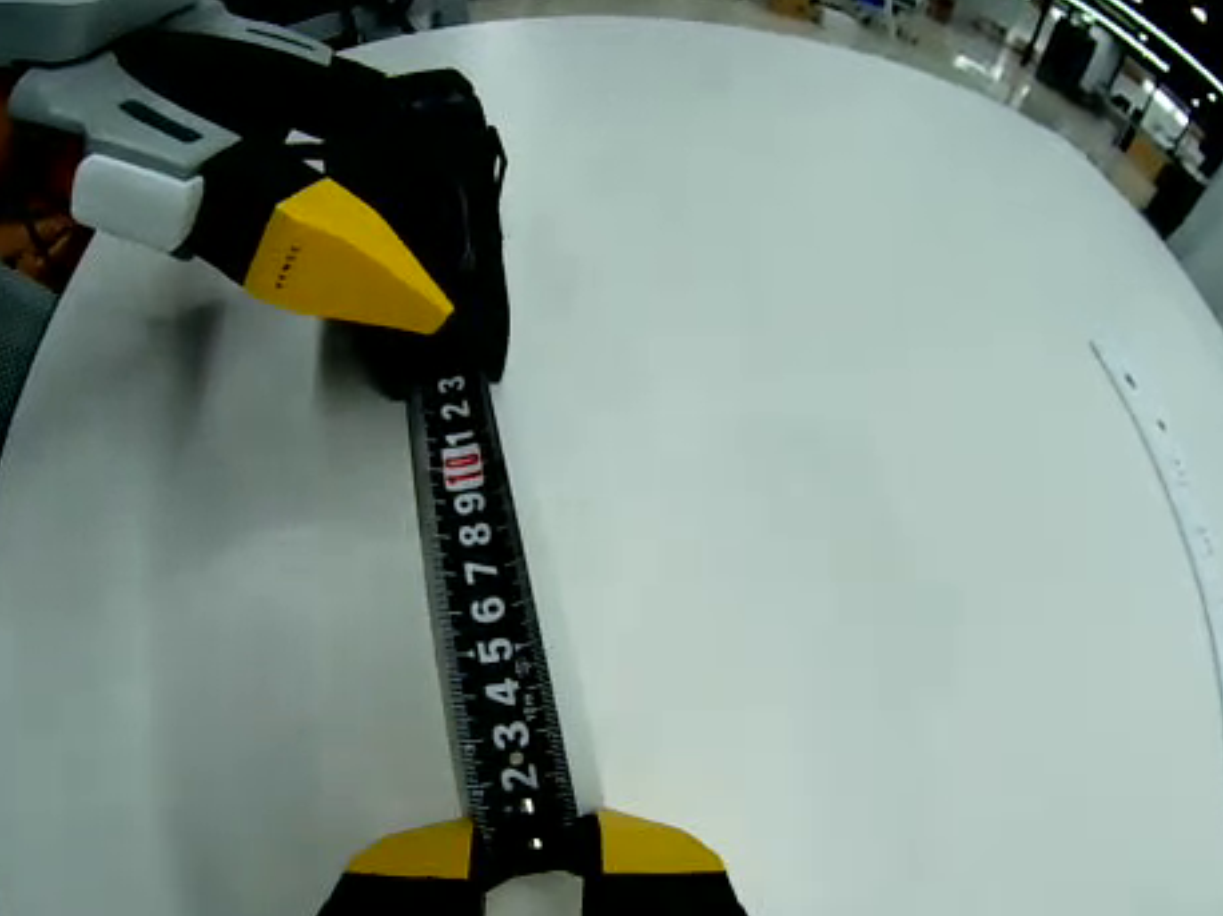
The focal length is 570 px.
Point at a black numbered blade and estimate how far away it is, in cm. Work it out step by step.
Position in the image: (506, 725)
Edges: (435, 635), (535, 615)
Size in pixels = √((535 − 435)² + (635 − 615)²) = 102 px
True size ≈ 2.2 cm
Depth = focal length × true size ÷ size in pixels = 570 × 2.2 ÷ 102 = 12.3 cm
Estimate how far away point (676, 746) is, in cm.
13.0
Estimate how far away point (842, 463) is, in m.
0.16
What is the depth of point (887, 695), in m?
0.13
